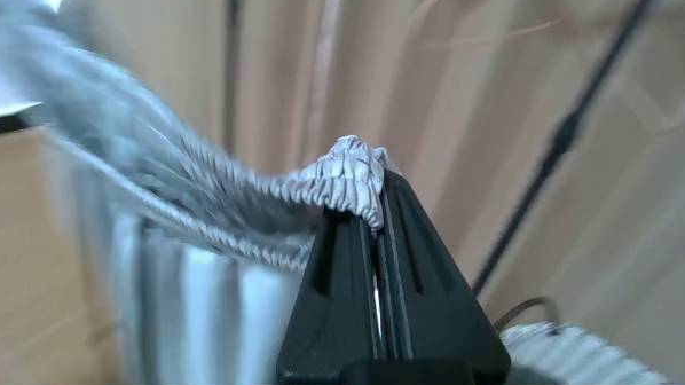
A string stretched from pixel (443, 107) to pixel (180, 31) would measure 76 centimeters.
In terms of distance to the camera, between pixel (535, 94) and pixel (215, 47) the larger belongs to pixel (215, 47).
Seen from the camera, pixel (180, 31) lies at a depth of 103 centimeters.
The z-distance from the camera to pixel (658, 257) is 69 centimeters.
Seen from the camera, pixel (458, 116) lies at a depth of 77 centimeters.
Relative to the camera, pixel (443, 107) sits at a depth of 78 centimeters.
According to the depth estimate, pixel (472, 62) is 71 centimeters from the camera.
